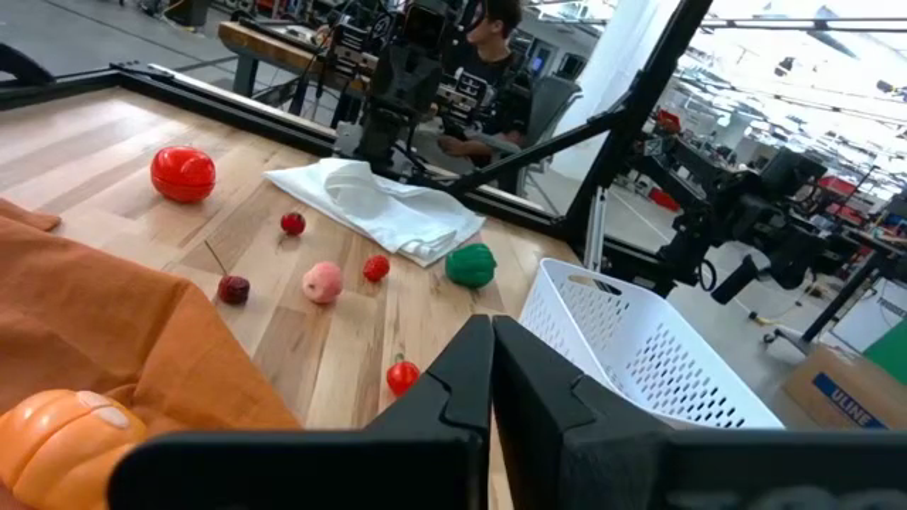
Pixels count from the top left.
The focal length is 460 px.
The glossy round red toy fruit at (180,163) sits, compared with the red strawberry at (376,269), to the left in the photo.
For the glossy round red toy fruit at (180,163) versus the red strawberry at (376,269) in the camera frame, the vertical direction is up.
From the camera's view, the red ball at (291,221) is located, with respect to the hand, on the left.
